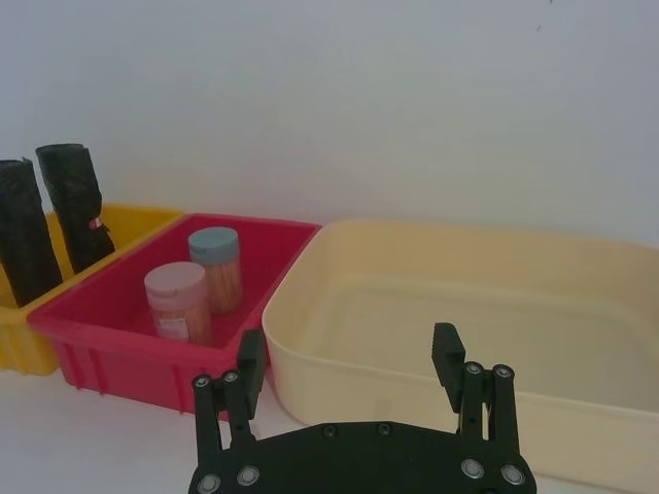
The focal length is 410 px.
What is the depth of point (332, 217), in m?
0.535
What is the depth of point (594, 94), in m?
0.408
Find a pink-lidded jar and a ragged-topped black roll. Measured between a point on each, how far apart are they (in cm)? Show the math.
Pink-lidded jar: pixel (177, 285), depth ≈ 32.8 cm
Ragged-topped black roll: pixel (67, 169), depth ≈ 41.7 cm
Gap across the image ≈ 18.6 cm
Depth gap = 41.7 - 32.8 = 8.9 cm
Distance = sqrt(gap across the image^2 + depth gap^2) = sqrt(18.6^2 + 8.9^2) = 20.6 cm
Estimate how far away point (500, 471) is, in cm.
10.1
